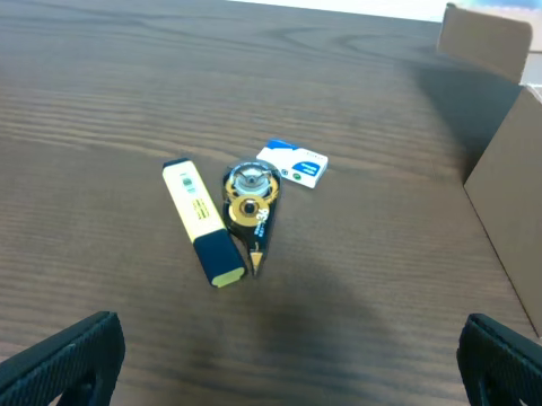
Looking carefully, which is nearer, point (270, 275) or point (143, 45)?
point (270, 275)

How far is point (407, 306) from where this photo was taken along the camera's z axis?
0.235m

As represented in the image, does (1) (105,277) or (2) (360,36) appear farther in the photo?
(2) (360,36)

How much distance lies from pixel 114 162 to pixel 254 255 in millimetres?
152

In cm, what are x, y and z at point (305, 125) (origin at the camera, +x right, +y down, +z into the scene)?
(3.4, -7.5, 35.7)

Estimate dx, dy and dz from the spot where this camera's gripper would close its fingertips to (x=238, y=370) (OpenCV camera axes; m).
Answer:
(-0.021, 0.061, 0.111)

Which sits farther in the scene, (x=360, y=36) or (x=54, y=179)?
(x=360, y=36)

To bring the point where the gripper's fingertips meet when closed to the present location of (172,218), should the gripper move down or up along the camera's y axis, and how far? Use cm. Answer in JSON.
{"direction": "up", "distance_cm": 2.3}

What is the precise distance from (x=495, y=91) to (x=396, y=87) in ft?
0.394

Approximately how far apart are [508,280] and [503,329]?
20.5cm

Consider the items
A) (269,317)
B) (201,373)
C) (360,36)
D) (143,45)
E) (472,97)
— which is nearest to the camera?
(201,373)

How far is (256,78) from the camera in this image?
409mm

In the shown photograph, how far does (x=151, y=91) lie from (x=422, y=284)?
31.5 centimetres

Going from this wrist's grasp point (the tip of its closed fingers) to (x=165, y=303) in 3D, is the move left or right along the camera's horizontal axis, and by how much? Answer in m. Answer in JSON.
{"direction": "left", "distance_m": 0.069}

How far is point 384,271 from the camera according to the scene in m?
0.252

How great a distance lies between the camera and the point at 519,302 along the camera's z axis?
0.237 m

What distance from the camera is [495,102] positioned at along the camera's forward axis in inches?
15.85

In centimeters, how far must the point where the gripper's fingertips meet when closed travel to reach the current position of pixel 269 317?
13.8

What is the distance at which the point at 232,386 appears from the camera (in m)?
0.201

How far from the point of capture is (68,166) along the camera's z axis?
307 mm

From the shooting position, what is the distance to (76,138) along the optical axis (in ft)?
1.085

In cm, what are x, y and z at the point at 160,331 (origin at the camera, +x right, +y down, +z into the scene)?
(-6.5, 7.6, 22.0)

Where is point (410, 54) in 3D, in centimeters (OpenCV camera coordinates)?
(18.1, -19.3, 46.6)

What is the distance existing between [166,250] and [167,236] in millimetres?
13

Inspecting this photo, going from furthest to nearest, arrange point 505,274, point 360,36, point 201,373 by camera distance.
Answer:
point 360,36 → point 505,274 → point 201,373

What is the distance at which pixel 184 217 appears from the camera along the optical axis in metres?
0.259
